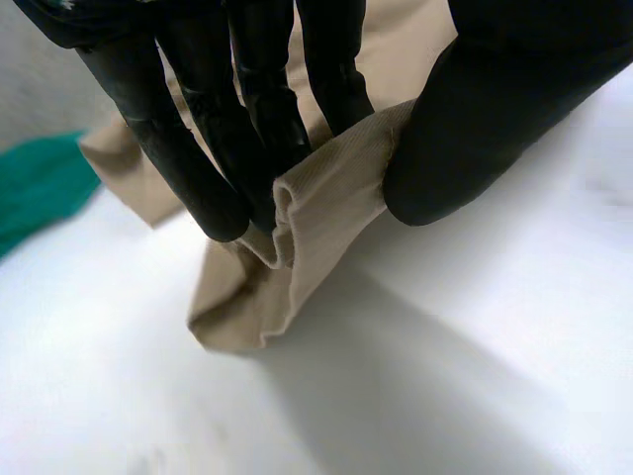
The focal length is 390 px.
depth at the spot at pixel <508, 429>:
5.8 in
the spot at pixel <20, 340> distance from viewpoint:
12.6 in
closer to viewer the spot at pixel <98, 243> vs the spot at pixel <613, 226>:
The spot at pixel <613, 226>
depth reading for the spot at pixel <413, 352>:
7.0 in
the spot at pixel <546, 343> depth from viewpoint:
6.2 in
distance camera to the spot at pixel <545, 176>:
8.0 in
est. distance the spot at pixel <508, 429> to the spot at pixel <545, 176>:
5.1 in
